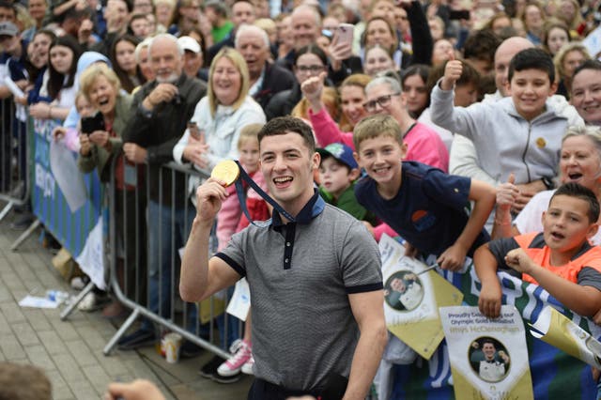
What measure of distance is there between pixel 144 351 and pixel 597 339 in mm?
3934

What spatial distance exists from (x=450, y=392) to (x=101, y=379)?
9.11 ft

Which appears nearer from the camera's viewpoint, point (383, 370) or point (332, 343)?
point (332, 343)

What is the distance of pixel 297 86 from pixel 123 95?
1597 millimetres

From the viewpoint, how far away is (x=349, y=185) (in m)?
5.21

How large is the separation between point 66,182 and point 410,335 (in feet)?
14.6

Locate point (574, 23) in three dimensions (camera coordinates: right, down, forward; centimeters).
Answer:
(403, -259, 1162)

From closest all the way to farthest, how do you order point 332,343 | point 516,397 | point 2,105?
point 332,343
point 516,397
point 2,105

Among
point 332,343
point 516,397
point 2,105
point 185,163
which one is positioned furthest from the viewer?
point 2,105

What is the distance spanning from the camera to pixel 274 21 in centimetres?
1298

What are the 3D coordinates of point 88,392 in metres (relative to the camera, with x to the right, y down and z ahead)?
(-1.52, 1.39, 5.69)

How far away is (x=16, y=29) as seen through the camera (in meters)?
10.5

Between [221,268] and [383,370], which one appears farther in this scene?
[383,370]

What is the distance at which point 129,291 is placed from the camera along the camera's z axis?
7043mm

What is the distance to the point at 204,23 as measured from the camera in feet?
38.5

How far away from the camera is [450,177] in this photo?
13.7ft

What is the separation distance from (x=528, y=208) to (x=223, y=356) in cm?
248

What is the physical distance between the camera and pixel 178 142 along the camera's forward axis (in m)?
6.26

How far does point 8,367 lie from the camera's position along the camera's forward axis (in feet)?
7.32

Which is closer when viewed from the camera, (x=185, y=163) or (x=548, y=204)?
(x=548, y=204)

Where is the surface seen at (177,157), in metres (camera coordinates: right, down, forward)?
(-0.96, -0.33, 6.11)

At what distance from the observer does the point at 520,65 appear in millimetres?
4980

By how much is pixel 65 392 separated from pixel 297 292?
10.3 feet
